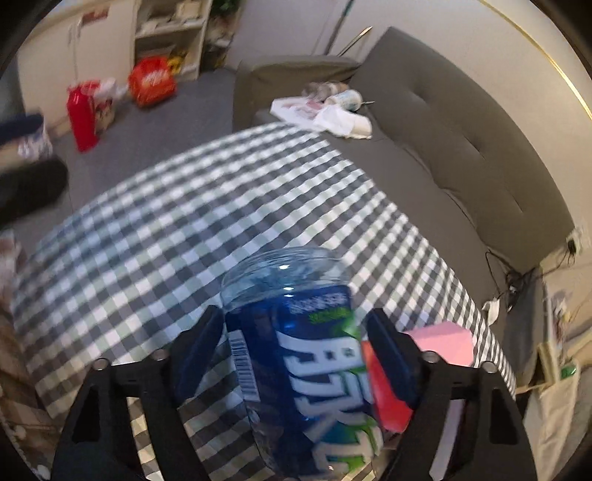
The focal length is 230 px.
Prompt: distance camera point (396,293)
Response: 7.4 in

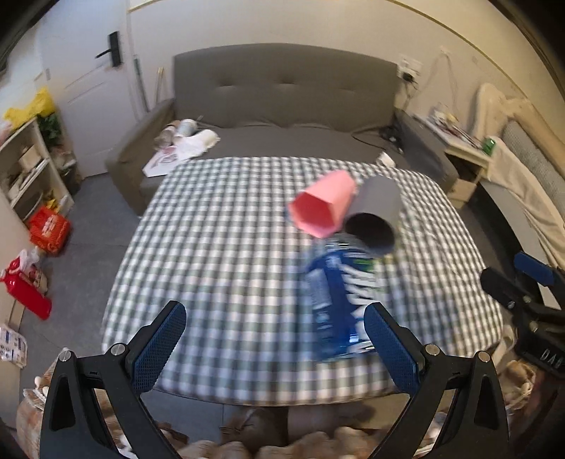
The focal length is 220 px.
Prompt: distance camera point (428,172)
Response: 28.3 in

